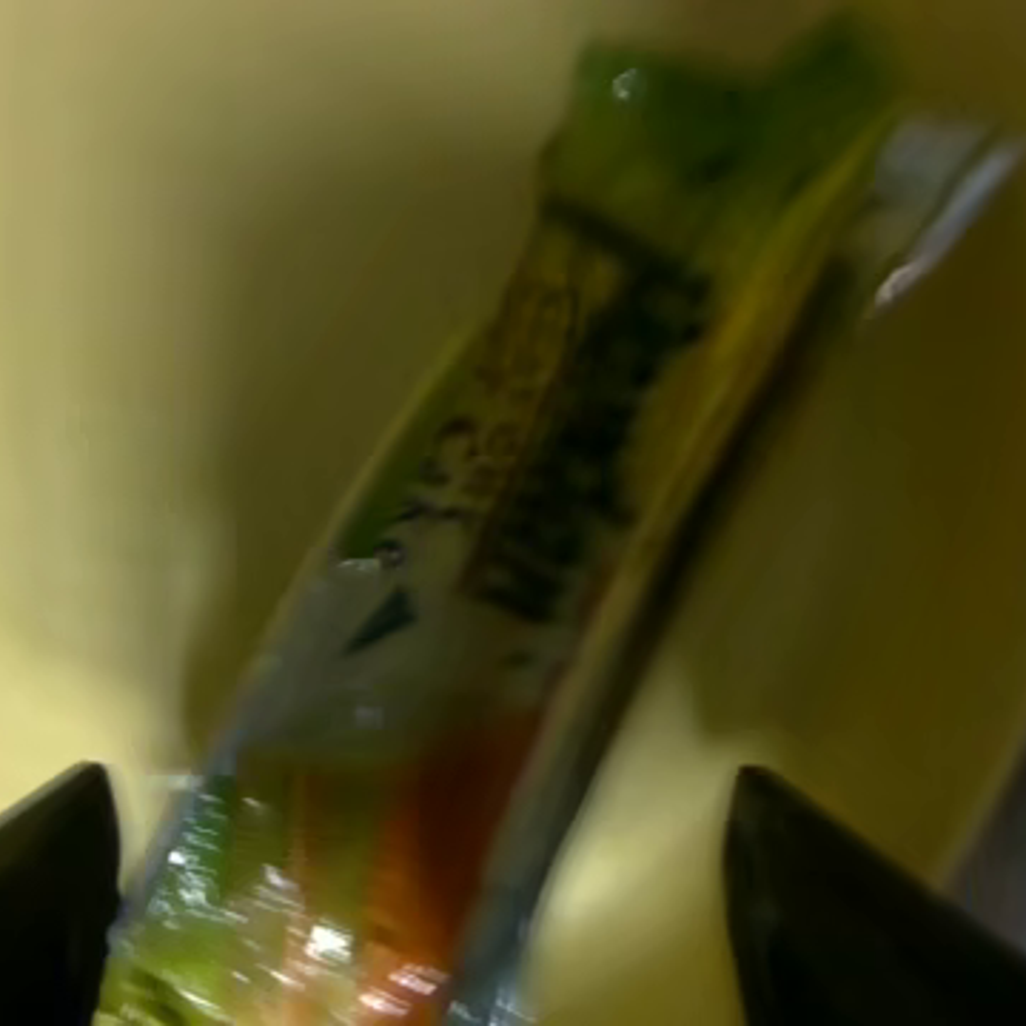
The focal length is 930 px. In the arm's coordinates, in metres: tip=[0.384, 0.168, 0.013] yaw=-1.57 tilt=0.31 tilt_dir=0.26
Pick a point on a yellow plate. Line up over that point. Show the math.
Yellow plate: at (4, 275)
Spot straight below the gripper: (420, 779)
Offset right in the picture ≈ -0.049 m
Offset up in the picture ≈ 0.060 m
Picture right, in the arm's axes = (cos(yaw), sin(yaw)) = (cos(-1.57), sin(-1.57)) = (0.001, -1.000)
Picture up, in the arm's axes = (-sin(yaw), cos(yaw)) = (1.000, 0.001)
Move = offset right · picture right + offset up · picture up = -0.049 · (0.001, -1.000) + 0.060 · (1.000, 0.001) = (0.060, 0.049) m
Goal = tip + move = (0.384, 0.168) + (0.060, 0.049) = (0.444, 0.217) m
Distance to move = √(0.060² + 0.049²) = 0.077 m
Lined up before the move (within 0.02 m)? 0.077 ≥ 0.02, so no
